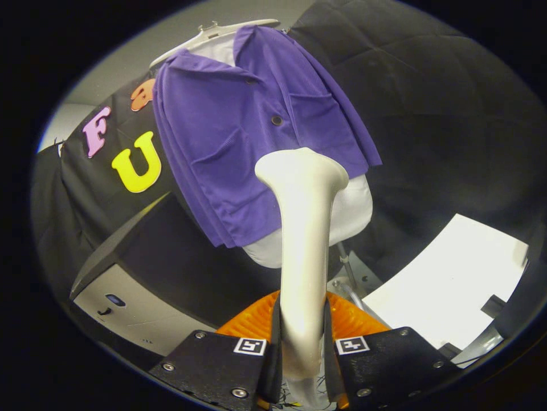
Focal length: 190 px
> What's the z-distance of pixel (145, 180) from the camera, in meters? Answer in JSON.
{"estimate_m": 0.829}
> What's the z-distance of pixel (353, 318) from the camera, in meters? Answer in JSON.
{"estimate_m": 0.082}
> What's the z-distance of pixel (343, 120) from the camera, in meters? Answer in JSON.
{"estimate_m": 0.363}
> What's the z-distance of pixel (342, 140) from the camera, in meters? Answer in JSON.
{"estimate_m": 0.377}
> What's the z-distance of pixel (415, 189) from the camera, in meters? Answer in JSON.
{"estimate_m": 0.682}
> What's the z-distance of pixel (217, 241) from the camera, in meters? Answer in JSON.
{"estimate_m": 0.442}
